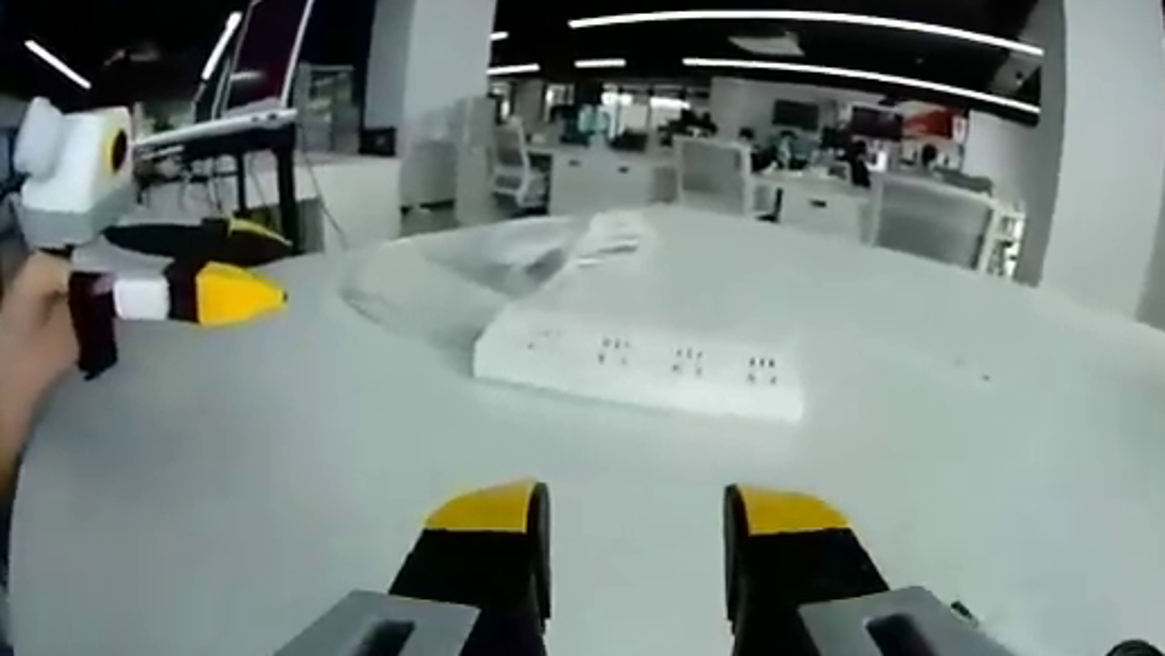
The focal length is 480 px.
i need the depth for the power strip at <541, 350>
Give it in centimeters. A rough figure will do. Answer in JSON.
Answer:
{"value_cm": 29}
